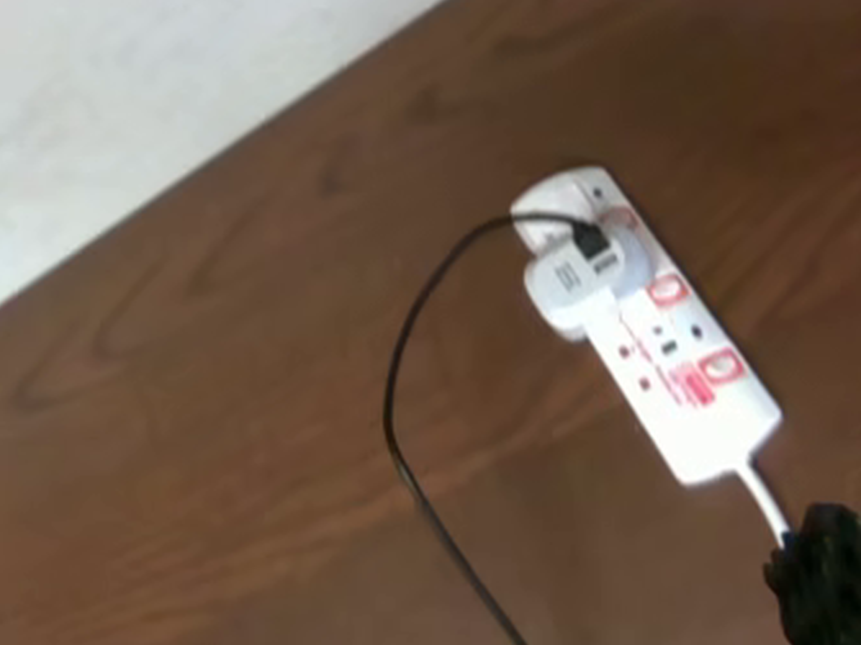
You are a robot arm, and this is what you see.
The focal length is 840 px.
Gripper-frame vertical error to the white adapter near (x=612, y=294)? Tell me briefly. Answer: You'd move 12.1 centimetres down.
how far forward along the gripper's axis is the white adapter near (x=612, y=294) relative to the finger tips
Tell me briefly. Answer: 36.1 centimetres along the approach axis.
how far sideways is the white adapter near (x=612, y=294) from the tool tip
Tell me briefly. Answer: 15.2 centimetres right, more or less.
